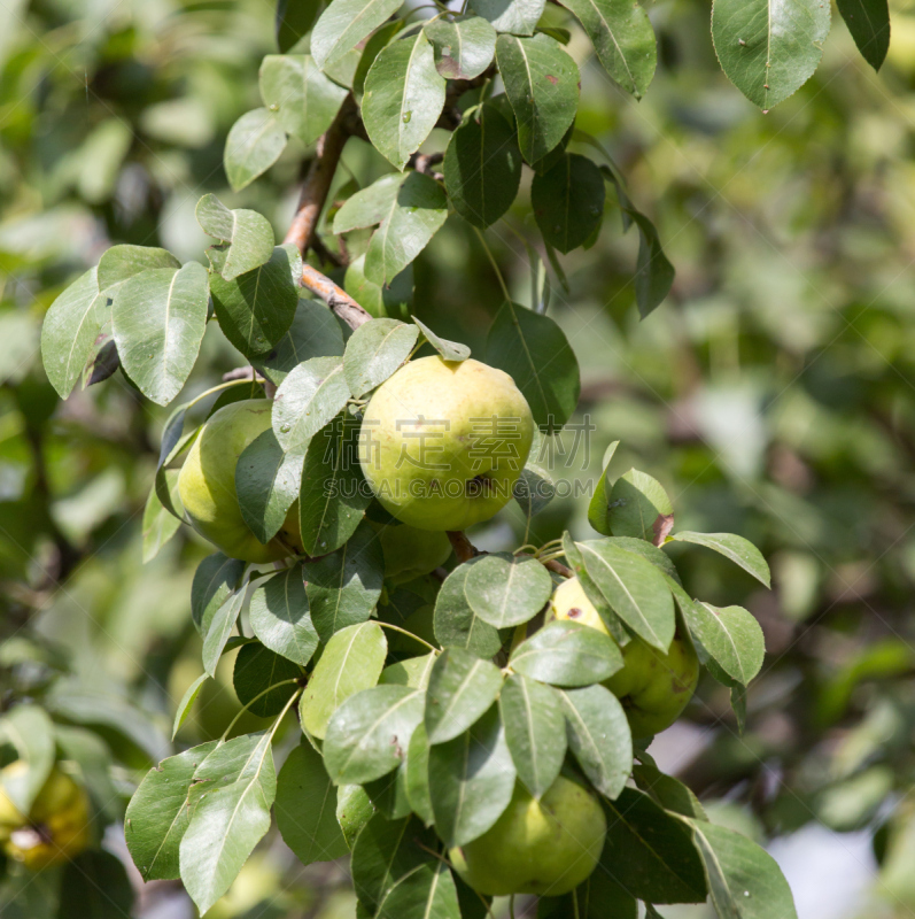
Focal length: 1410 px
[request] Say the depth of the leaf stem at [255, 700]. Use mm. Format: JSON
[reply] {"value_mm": 540}
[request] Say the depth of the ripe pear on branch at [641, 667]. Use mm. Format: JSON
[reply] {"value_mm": 496}
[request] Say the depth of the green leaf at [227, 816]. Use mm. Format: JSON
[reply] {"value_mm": 506}
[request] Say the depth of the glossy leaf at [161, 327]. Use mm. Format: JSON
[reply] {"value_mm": 516}
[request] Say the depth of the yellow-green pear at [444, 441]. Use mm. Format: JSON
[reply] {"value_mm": 495}
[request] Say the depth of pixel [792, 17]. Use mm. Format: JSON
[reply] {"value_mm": 535}
